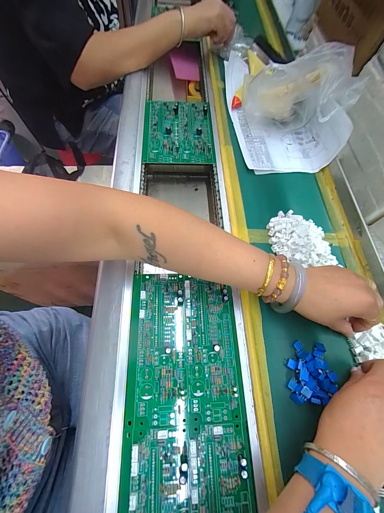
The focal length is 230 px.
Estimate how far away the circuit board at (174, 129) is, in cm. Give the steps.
Edge pixels: (143, 134), (212, 134)
Physical span ≈ 13.9 cm
Span in pixels = 212 − 143 = 69 px
Depth = focal length × physical span ÷ span in pixels = 230 × 13.9 ÷ 69 = 46.3 cm
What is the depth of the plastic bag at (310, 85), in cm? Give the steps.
Edge pixels: (241, 106), (352, 64)
Physical span ≈ 20.4 cm
Span in pixels = √((352 − 241)² + (106 − 64)²) = 119 px
Depth = focal length × physical span ÷ span in pixels = 230 × 20.4 ÷ 119 = 39.4 cm
